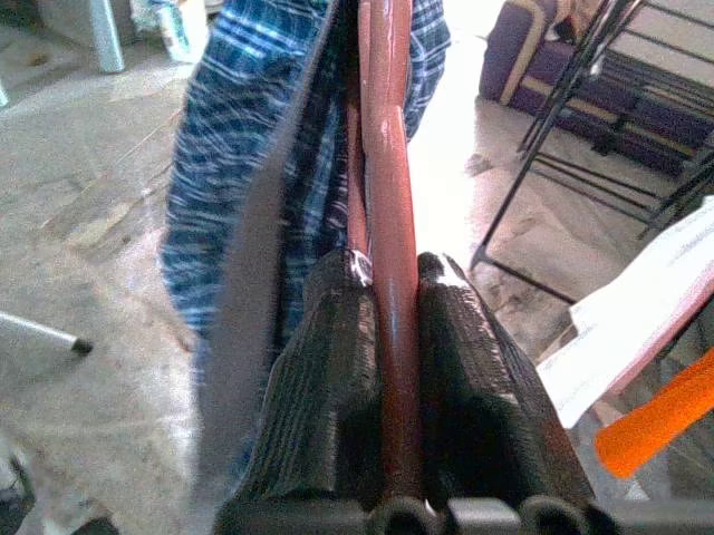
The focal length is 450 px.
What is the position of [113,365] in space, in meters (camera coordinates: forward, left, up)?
(0.811, 0.439, -0.182)

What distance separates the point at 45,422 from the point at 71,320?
0.647ft

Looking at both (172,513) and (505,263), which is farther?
(505,263)

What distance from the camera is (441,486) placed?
0.203 ft

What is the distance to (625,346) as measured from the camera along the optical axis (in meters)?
0.601

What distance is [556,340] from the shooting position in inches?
41.91

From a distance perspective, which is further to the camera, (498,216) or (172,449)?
(498,216)

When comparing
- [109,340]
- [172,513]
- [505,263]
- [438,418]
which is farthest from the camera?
[505,263]

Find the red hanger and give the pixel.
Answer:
[386,222]

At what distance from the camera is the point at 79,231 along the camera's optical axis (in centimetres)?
98.9

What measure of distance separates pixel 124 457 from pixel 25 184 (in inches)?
28.28

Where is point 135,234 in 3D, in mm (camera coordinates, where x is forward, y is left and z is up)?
(1019, 501, 64)

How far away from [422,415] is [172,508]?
0.761 meters

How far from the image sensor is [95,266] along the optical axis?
93.7cm

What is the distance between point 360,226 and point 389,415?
4.1 centimetres

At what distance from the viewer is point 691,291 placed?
22.77 inches

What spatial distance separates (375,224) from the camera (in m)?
0.082

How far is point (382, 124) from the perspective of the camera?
89mm
